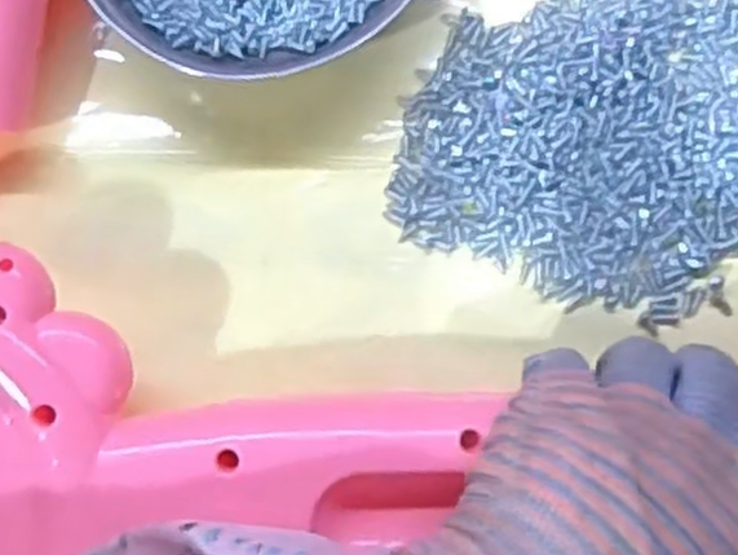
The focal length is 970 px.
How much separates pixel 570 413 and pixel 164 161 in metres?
0.183

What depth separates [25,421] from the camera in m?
0.307

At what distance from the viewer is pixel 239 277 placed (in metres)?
0.366

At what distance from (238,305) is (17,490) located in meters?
0.101

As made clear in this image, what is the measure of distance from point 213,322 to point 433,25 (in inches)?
5.81

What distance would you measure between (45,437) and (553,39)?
0.238m

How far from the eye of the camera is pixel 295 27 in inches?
14.61

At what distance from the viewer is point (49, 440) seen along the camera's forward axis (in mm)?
309

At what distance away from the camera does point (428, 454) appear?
31.1cm

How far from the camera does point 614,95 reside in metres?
0.372

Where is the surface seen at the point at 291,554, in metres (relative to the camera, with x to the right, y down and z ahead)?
(-0.021, 0.074, 0.265)

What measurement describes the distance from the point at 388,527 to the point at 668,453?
0.300ft

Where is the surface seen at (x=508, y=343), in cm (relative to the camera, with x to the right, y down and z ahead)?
(5.2, 2.4, 36.4)

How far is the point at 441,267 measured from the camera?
0.368m

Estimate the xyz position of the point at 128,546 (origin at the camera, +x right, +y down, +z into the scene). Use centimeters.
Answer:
(-7.3, 8.1, 29.7)

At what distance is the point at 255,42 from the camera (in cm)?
37.0

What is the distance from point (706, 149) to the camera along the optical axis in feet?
1.207
